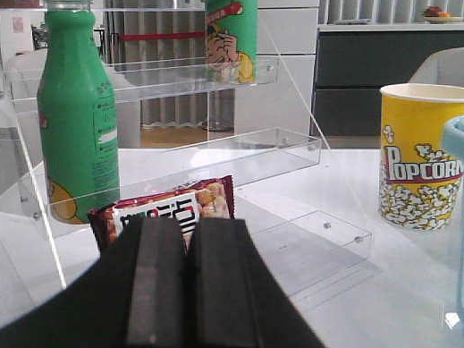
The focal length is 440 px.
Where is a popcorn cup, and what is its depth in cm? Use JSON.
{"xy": [421, 177], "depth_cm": 55.1}
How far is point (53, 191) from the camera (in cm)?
38.4
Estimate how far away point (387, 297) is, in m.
0.444
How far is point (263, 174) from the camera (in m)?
0.492
